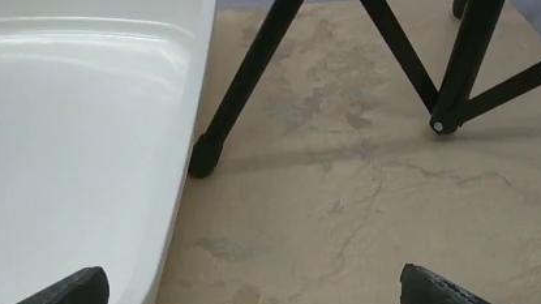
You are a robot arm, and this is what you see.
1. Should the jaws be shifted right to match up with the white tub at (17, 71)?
no
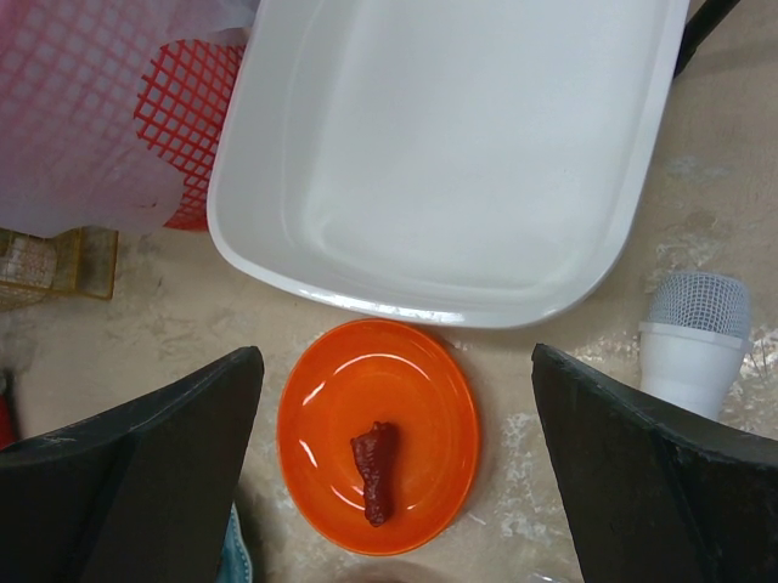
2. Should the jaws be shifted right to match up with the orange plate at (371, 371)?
no
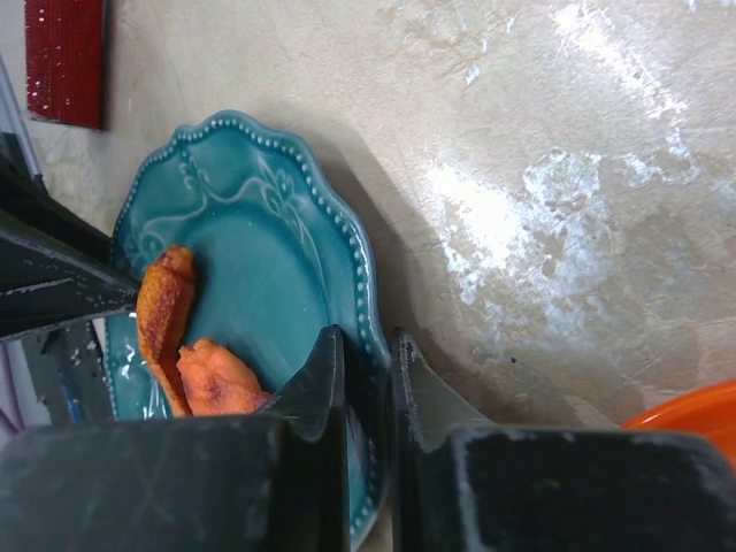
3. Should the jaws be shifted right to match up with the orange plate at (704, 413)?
yes
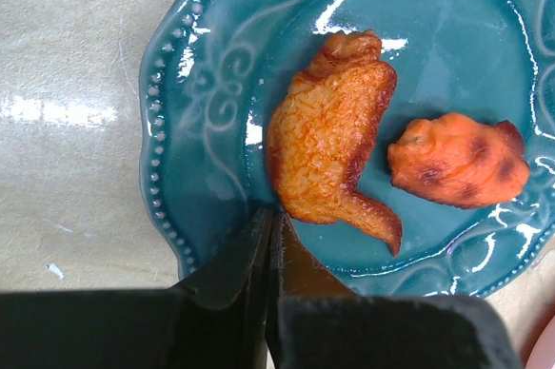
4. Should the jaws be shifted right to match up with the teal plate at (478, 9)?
yes
